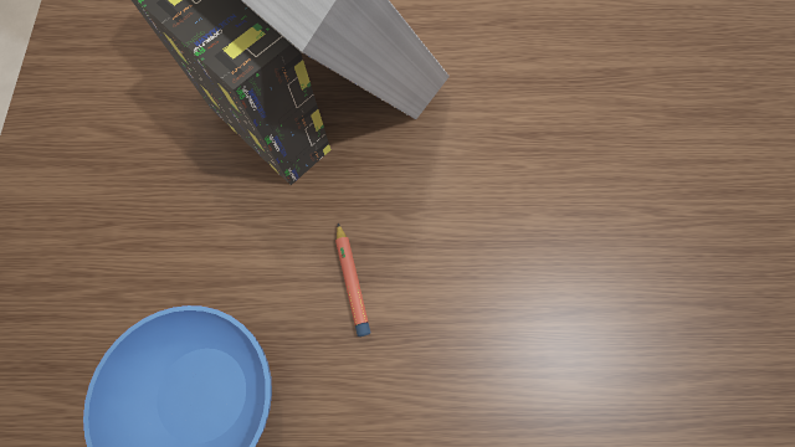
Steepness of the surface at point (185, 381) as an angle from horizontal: 0°
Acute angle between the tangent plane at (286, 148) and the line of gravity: 0°
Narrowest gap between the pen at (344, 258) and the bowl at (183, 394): 63 mm
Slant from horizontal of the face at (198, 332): 45°
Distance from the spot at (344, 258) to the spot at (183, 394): 145 mm
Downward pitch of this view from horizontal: 72°
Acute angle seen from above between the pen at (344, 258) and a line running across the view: 75°
